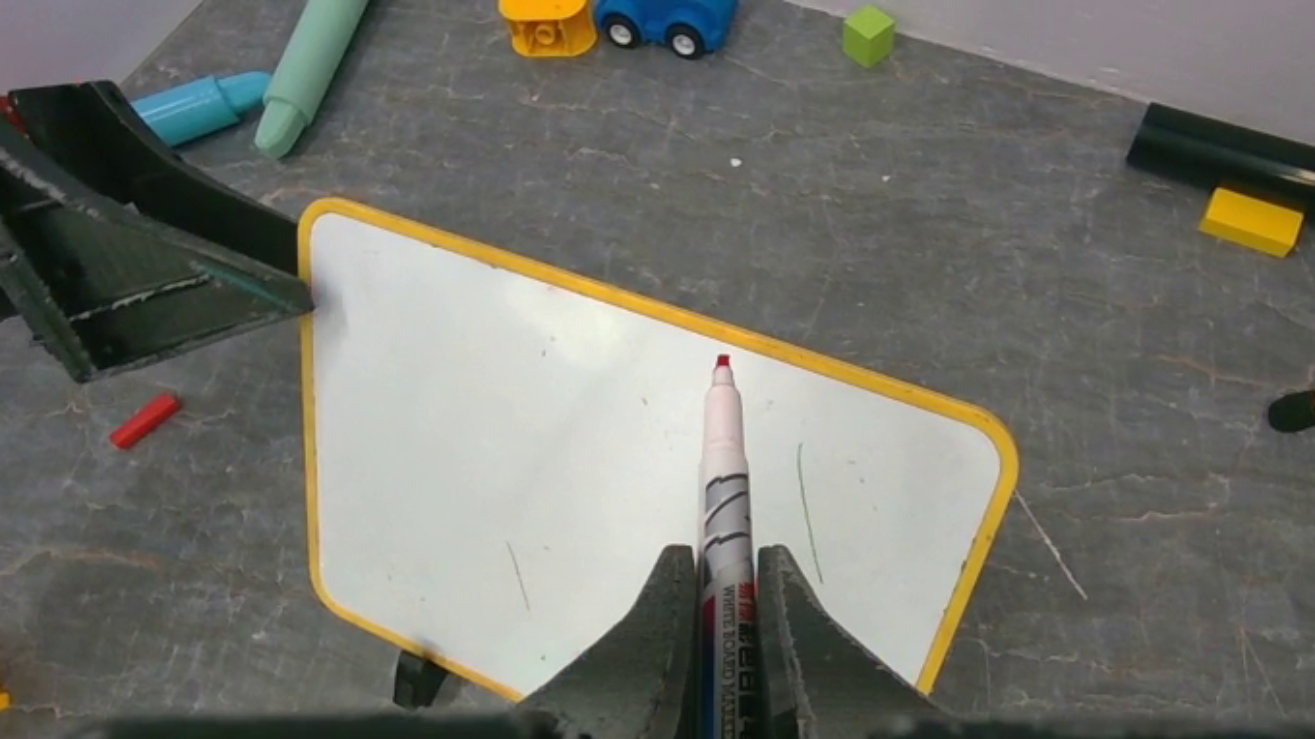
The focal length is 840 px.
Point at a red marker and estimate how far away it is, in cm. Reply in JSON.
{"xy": [167, 405], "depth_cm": 49.7}
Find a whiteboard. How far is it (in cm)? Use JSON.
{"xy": [507, 382], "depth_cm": 32.9}
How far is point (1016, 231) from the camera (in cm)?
50.8
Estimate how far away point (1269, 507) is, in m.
0.43
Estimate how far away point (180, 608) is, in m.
0.45
